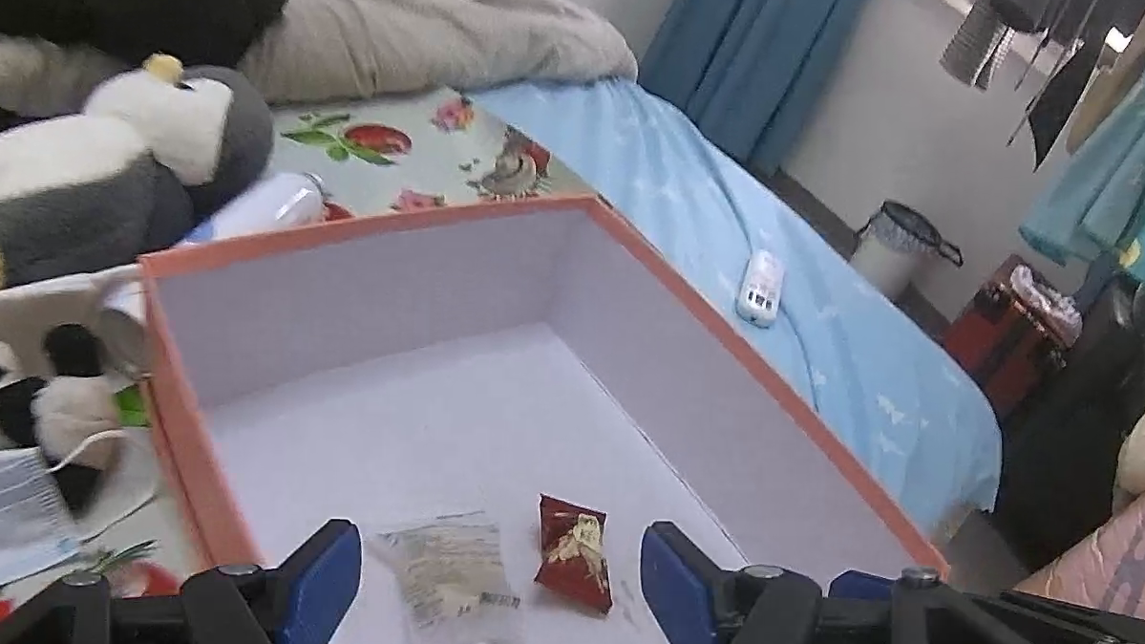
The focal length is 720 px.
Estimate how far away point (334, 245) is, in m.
0.39
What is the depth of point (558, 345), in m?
0.54
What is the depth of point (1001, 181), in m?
1.76
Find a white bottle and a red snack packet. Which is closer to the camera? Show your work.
White bottle: at (276, 201), depth ≈ 48.4 cm
Red snack packet: at (574, 556), depth ≈ 37.9 cm
Depths: 37.9 < 48.4
Answer: red snack packet
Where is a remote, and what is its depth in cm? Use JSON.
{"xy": [763, 272], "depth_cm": 71.1}
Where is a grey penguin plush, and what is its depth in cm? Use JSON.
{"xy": [85, 172], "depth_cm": 37.2}
